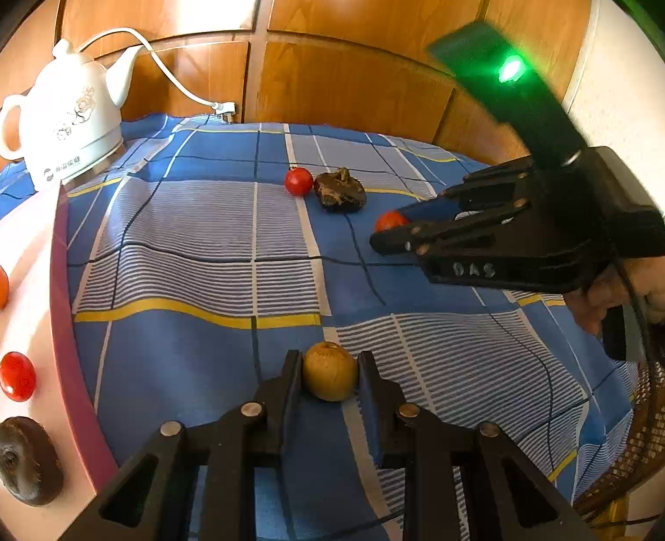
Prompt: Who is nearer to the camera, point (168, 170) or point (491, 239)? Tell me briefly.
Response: Pretty sure it's point (491, 239).

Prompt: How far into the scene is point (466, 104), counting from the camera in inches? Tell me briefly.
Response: About 17.4 in.

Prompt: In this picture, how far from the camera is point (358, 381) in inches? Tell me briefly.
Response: Around 4.3 in.

